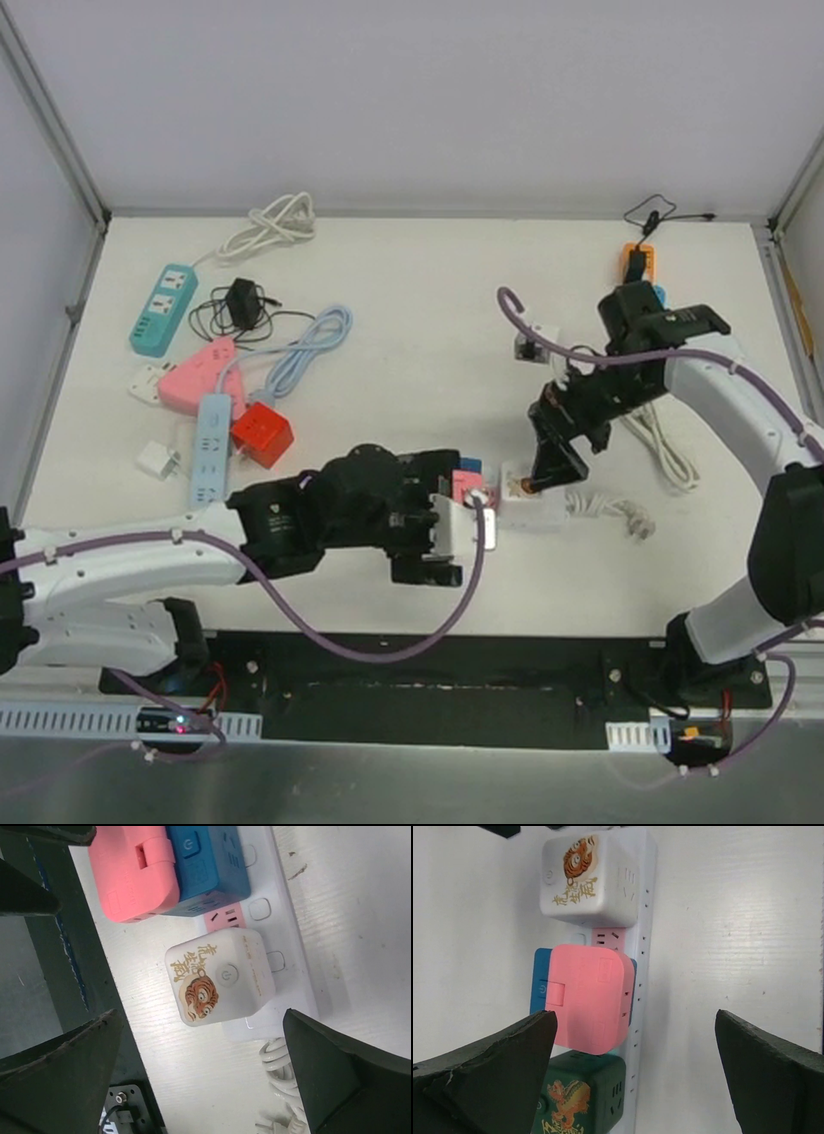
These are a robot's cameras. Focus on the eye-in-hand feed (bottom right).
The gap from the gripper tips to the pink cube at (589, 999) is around 35 millimetres.
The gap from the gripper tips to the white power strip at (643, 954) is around 112 millimetres.
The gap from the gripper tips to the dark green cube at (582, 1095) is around 80 millimetres.
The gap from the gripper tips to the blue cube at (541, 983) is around 92 millimetres.
